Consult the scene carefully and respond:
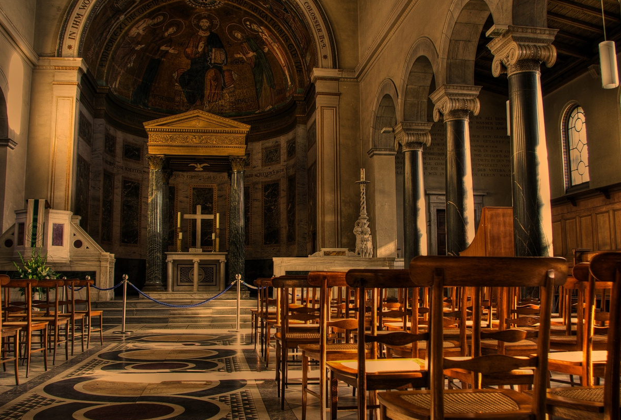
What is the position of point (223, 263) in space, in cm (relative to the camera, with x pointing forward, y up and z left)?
(1481, -140, 230)

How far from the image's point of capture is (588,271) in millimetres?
2808

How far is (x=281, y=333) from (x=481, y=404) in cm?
227

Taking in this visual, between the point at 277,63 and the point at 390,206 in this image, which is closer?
the point at 390,206

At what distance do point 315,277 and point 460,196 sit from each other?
245 inches

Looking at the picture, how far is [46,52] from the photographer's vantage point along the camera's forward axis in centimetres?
1390

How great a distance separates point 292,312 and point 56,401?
70.9 inches

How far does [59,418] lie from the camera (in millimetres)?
3522

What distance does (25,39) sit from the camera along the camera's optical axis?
43.4 ft

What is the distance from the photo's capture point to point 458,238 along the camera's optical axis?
894 cm

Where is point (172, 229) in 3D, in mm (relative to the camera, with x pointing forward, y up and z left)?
(18873, -653, 4641)

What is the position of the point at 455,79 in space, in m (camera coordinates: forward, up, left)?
(9.09, 2.12, -2.36)

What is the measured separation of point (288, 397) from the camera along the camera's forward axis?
13.7 ft

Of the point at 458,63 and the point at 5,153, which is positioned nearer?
the point at 458,63

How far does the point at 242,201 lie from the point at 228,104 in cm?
522

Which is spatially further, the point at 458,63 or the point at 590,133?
the point at 590,133

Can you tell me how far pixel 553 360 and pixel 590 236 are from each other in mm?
10775

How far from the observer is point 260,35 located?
17.6 metres

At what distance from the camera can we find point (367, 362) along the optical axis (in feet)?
8.95

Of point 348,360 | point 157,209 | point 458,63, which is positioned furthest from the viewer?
point 157,209

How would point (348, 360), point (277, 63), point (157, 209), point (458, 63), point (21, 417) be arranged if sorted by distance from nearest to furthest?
point (348, 360) < point (21, 417) < point (458, 63) < point (157, 209) < point (277, 63)

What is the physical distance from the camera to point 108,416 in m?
3.57

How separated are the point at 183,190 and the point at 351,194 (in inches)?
281
